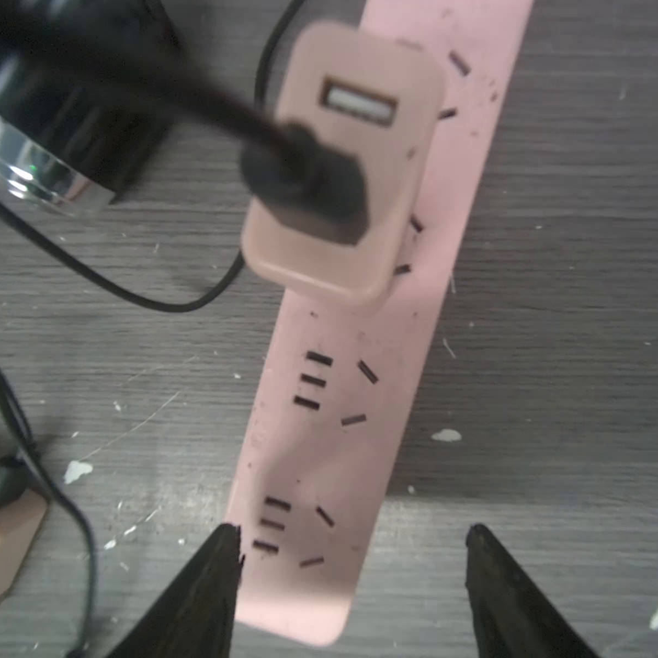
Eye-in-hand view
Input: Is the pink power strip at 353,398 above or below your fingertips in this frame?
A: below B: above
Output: B
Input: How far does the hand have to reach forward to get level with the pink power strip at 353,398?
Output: 0.015m
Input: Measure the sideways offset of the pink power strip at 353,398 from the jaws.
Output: left by 0.004m
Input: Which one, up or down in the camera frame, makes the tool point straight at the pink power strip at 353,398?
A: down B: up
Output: B
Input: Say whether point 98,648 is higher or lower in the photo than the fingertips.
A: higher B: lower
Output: B
